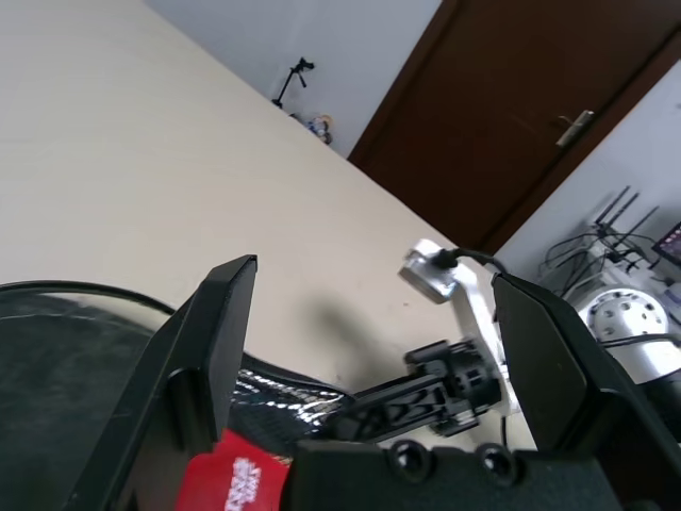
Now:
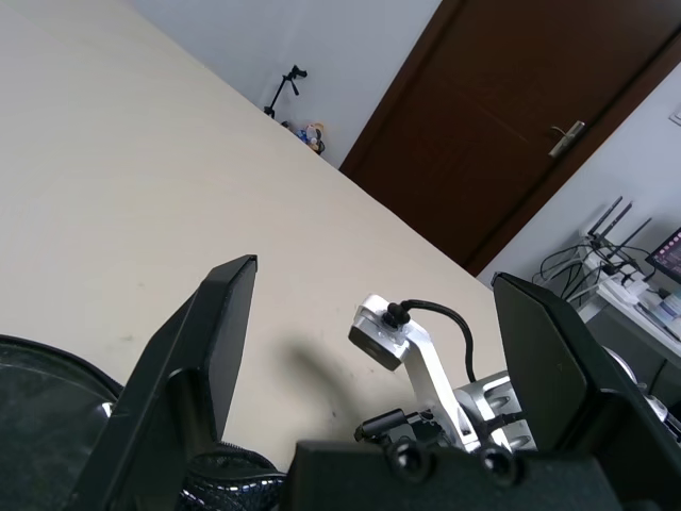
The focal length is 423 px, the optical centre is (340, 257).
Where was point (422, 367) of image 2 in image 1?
moved
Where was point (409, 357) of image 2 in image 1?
moved
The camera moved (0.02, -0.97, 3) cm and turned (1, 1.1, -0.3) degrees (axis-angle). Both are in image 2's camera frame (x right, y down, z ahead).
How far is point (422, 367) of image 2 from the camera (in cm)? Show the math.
Same point in image 1: it moved, so can't triangulate
Estimated depth ≈ 27.7 cm
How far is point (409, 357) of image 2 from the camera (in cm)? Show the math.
Same point in image 1: it moved, so can't triangulate
Estimated depth ≈ 28.9 cm
